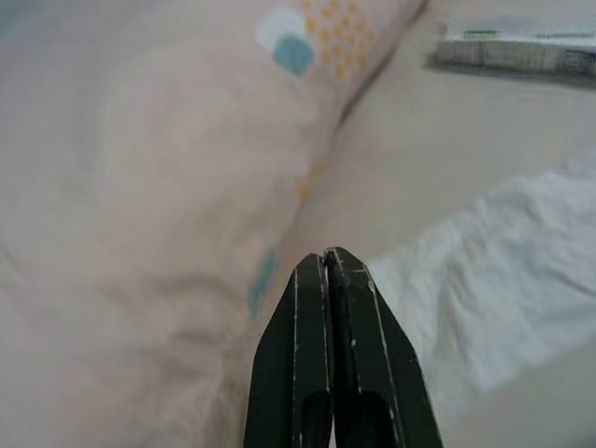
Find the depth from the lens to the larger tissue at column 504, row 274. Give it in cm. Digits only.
21.6
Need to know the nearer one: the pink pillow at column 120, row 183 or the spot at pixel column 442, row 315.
pink pillow at column 120, row 183
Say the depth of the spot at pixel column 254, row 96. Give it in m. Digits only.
0.207
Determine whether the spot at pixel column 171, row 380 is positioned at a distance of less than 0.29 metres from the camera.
yes
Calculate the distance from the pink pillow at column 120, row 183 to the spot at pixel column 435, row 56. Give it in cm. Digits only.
28.5
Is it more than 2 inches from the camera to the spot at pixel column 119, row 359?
yes
